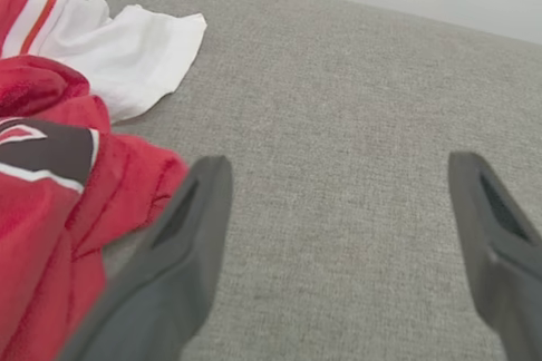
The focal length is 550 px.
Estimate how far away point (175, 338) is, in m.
0.078
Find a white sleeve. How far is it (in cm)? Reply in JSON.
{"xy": [129, 50], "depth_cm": 29.8}
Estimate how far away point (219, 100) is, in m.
0.305
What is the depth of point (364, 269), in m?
0.233
